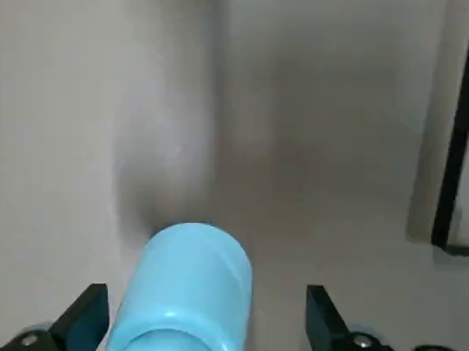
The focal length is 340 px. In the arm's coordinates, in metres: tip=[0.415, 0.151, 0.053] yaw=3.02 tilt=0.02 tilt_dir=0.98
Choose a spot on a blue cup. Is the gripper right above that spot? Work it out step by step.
Blue cup: at (181, 310)
Going straight down, the gripper lands at: (209, 291)
Offset right in the image ≈ -0.009 m
Offset up in the image ≈ 0.007 m, after correcting for the viewing angle (in raw pixels, the point is below the landing spot)
Image right, in the arm's axes = (cos(yaw), sin(yaw)) = (cos(3.02), sin(3.02)) = (-0.993, 0.121)
Image up, in the arm's axes = (-sin(yaw), cos(yaw)) = (-0.121, -0.993)
Move = offset right × image right + offset up × image up = -0.009 × (-0.993, 0.121) + 0.007 × (-0.121, -0.993) = (0.008, -0.008) m
New position = tip + move = (0.415, 0.151) + (0.008, -0.008) = (0.423, 0.143) m
Length of the move = √(0.008² + (-0.008)²) = 0.011 m
Lined up (within 0.02 m)? 0.011 < 0.02, so yes
